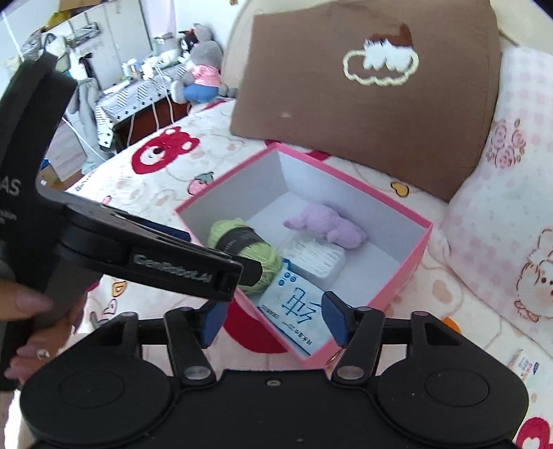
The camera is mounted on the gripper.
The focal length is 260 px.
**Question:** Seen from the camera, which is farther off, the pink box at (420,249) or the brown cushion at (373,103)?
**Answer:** The brown cushion.

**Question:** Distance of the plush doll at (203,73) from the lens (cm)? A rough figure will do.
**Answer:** 107 centimetres.

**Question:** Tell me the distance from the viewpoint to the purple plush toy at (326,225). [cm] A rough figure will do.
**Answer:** 36 centimetres.

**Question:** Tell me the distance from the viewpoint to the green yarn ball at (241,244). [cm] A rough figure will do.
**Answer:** 34 centimetres.

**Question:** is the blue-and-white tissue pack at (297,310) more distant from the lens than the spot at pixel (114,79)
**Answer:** No.

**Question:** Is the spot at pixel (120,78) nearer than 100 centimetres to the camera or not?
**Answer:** No.

